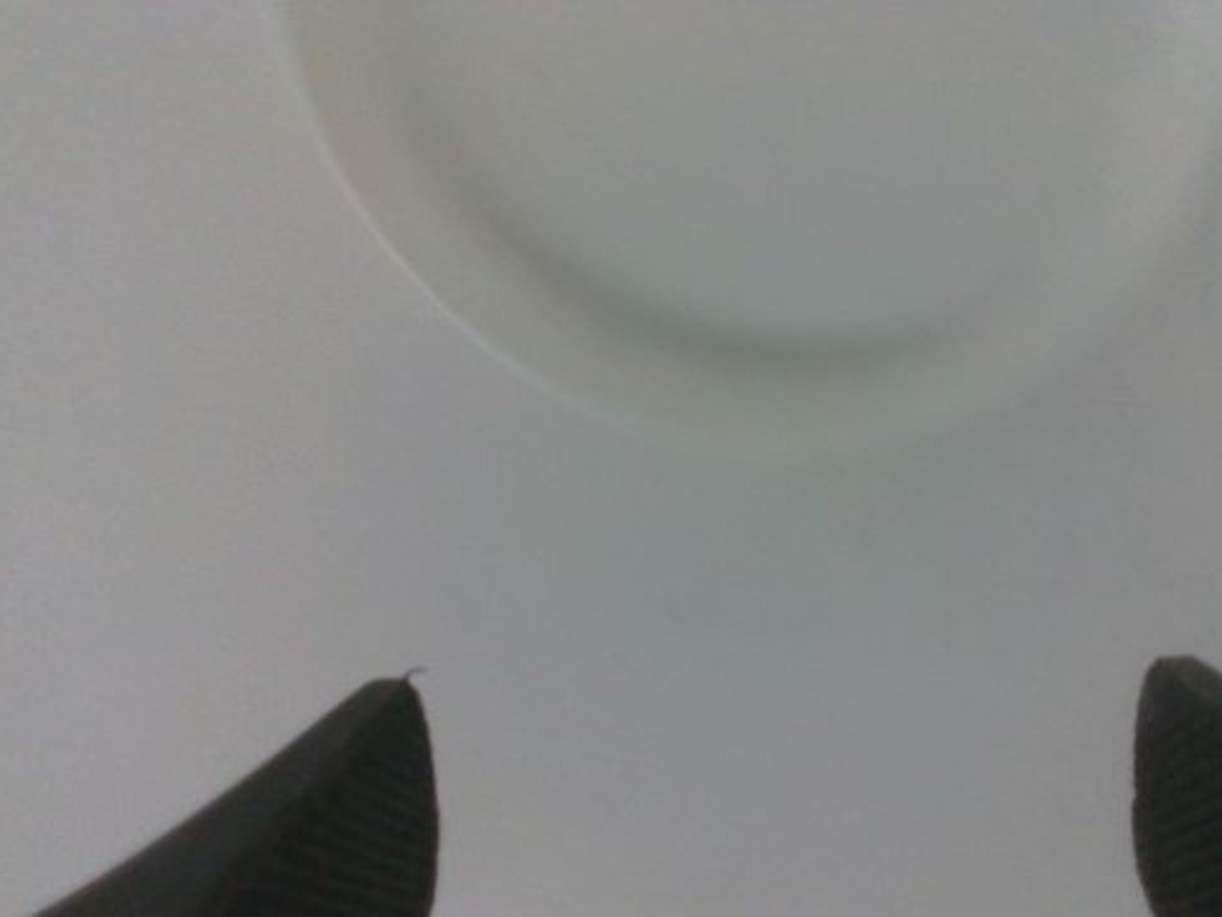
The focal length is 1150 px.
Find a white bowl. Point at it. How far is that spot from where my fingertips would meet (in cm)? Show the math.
Where the fingertips would meet: at (783, 759), depth ≈ 11.9 cm
White bowl: at (772, 189), depth ≈ 24.6 cm
Forward = object depth - fingertip depth = 24.6 - 11.9 = 12.7 cm
Right of the fingertips ≈ 0.2 cm
Down from the fingertips ≈ -8.9 cm
Straight-line distance = √(forward² + right² + down²) = √(12.7² + 0.2² + (-8.9)²) = 15.5 cm
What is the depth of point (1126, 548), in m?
0.26
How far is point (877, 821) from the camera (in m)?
0.27
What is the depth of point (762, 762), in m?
0.26
